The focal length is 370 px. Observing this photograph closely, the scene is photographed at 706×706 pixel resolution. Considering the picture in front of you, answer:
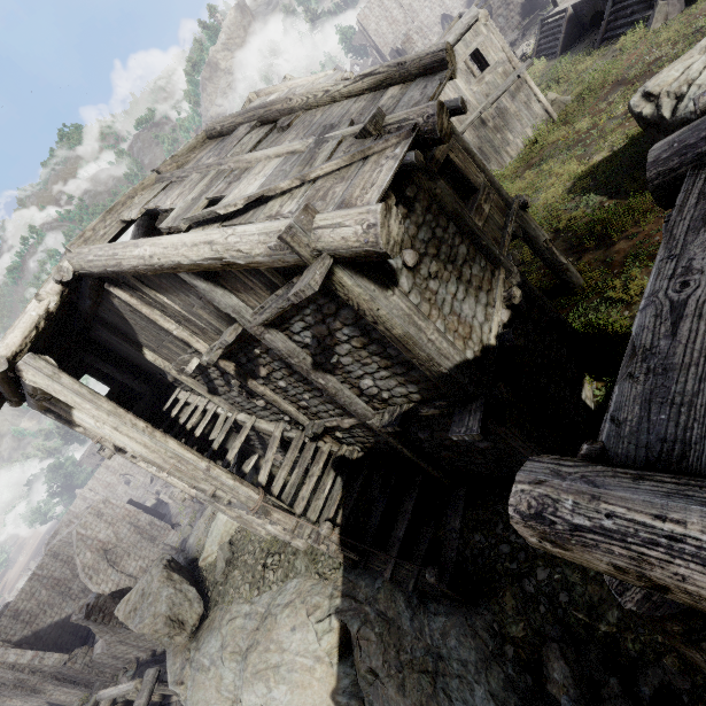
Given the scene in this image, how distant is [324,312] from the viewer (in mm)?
5314

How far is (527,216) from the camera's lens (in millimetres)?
8060

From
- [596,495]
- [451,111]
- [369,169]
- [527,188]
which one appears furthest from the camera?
[527,188]

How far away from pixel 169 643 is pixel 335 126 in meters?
17.3

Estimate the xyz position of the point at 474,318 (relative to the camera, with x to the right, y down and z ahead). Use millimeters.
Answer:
(1877, -540, 5679)

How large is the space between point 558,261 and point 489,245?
336 centimetres

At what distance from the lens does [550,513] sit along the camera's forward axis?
4.83 feet

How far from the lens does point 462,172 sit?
23.0 ft

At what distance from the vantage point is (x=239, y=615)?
11544 mm

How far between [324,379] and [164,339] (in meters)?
4.36

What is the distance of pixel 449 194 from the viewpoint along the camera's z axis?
19.7 ft

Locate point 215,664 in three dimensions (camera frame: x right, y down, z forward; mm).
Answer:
(-4240, 9538, 11359)

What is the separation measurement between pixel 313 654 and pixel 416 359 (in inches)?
344

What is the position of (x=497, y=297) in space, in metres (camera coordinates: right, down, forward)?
(2.39, -0.92, 6.09)

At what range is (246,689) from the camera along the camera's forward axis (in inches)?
389

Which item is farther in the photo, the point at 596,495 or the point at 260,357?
the point at 260,357

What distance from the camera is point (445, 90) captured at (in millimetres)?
15672

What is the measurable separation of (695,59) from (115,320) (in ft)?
48.3

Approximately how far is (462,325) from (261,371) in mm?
4324

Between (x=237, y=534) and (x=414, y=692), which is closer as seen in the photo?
(x=414, y=692)

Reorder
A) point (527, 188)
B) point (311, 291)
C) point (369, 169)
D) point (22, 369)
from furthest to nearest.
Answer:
1. point (527, 188)
2. point (22, 369)
3. point (369, 169)
4. point (311, 291)

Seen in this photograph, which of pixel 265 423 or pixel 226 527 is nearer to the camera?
pixel 265 423

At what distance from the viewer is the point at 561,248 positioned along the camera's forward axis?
10.7m
